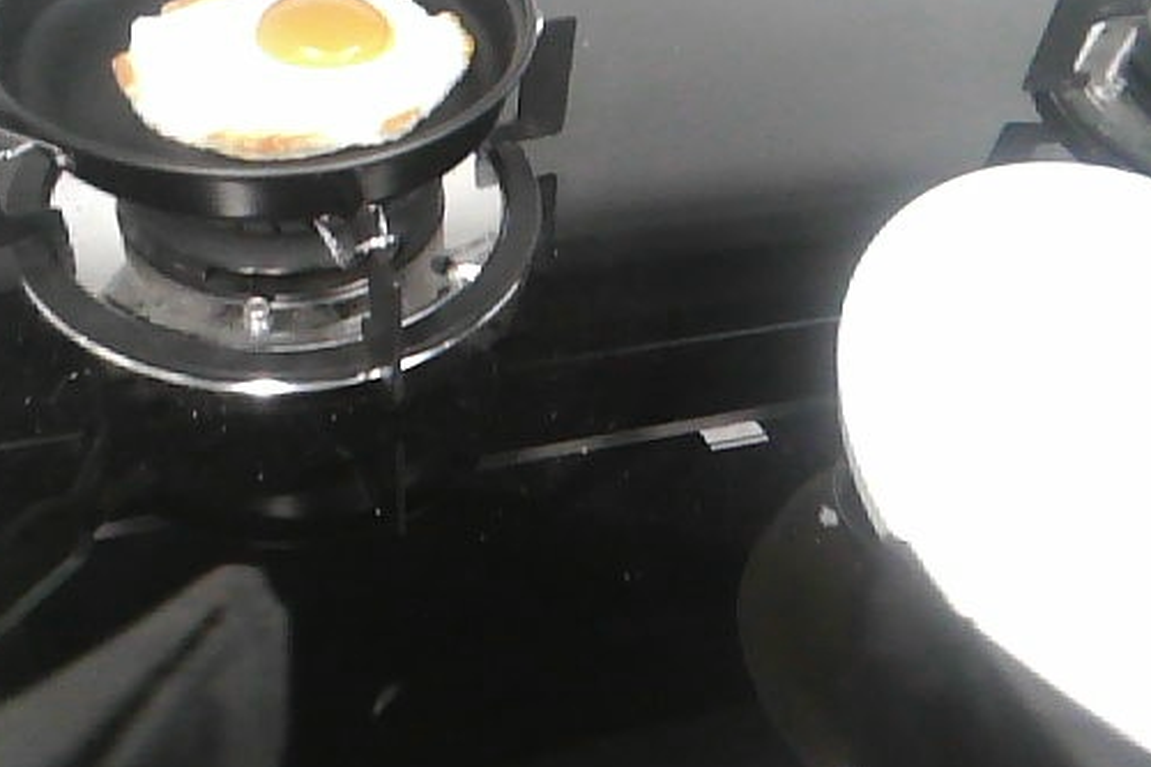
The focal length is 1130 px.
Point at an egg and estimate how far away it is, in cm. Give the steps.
Location: (249, 70)
Endpoints: (113, 70), (466, 70)
Size in pixels = 466 - 113 = 353 px
Actual size: about 10.3 cm
Distance = focal length * actual size / size in pixels = 1130 * 10.3 / 353 = 33.0 cm
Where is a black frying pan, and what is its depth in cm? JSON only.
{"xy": [49, 8], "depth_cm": 35.0}
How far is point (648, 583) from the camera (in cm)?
31.5
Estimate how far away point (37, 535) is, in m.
0.30
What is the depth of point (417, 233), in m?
0.37
